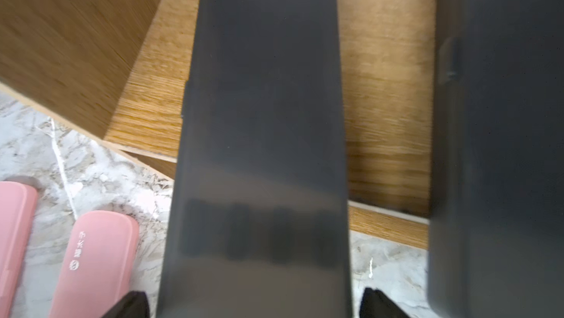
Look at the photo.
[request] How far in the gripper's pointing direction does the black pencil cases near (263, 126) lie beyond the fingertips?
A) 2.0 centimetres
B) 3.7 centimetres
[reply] B
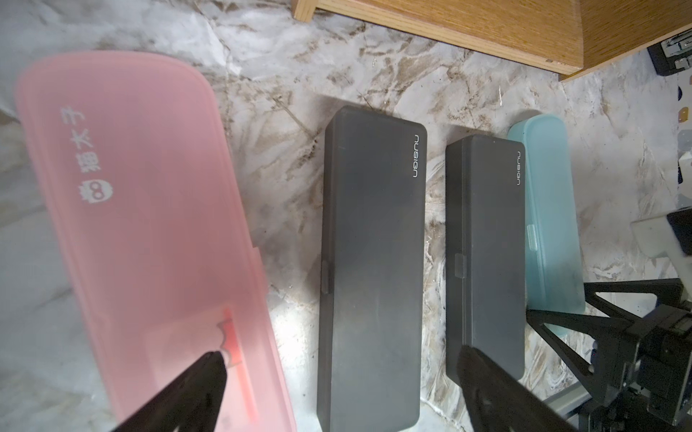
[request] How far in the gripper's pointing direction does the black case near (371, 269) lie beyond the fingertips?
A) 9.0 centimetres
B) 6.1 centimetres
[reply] B
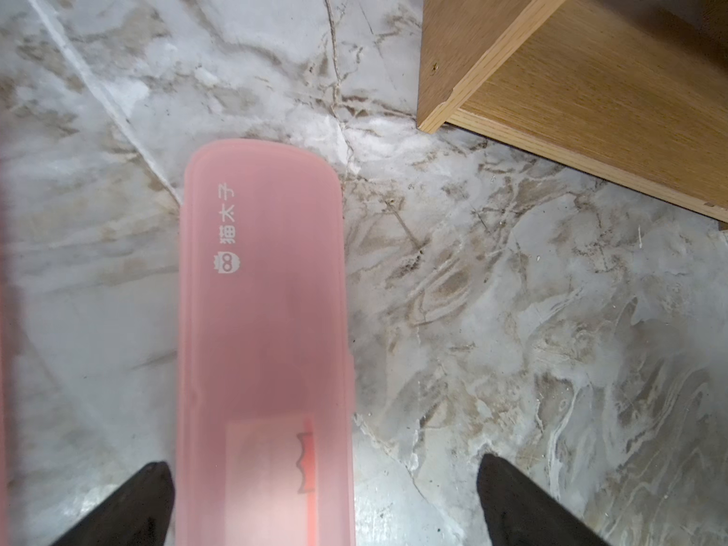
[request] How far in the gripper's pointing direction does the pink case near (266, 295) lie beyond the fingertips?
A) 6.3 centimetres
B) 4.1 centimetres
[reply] A
